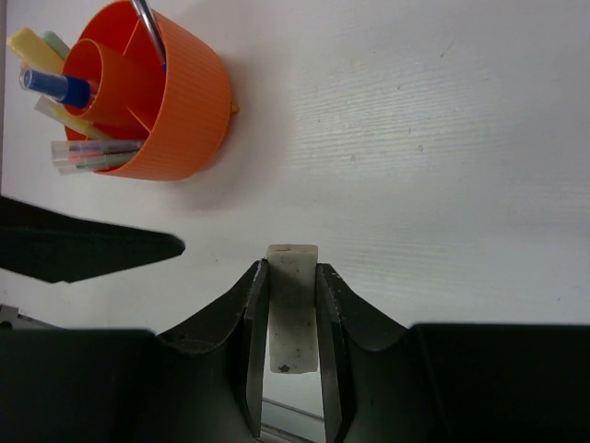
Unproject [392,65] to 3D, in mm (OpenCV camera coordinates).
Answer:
(77, -119, 277)

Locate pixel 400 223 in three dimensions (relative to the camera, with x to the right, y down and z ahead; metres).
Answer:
(0.081, 0.003, 0.272)

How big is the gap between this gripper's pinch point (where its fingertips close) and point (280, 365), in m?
0.04

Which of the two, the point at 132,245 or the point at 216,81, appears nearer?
the point at 132,245

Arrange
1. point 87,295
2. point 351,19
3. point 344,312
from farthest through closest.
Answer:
point 87,295
point 351,19
point 344,312

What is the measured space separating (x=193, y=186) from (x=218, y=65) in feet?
0.41

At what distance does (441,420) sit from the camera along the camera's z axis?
0.03 metres

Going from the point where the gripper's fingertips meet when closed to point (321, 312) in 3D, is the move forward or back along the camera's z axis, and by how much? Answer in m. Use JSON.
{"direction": "back", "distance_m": 0.026}

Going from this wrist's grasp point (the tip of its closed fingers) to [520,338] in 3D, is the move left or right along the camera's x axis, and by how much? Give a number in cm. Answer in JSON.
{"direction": "right", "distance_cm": 2.1}

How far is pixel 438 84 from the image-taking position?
25.9cm

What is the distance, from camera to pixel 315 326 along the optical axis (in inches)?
5.75

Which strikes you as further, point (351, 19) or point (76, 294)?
point (76, 294)

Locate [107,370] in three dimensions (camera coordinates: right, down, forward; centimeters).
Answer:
(-1.6, 1.3, 3.2)

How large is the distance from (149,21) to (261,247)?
204 mm

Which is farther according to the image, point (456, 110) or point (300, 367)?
point (456, 110)

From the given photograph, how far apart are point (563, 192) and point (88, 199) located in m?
0.52

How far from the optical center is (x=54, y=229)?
5.45 inches

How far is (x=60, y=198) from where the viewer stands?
1.716 feet

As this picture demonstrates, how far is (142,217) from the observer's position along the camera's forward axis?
0.43 m

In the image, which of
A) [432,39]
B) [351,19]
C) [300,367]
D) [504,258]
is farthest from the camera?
[351,19]

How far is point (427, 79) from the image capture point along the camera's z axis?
264 mm

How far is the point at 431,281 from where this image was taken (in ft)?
0.85

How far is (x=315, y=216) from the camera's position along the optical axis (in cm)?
30.8

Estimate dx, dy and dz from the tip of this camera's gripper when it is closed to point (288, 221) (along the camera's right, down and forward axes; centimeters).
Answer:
(-0.3, -1.9, 17.3)

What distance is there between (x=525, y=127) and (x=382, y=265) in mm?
133

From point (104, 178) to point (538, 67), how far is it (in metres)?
0.47

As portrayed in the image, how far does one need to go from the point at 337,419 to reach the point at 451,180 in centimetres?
21.5
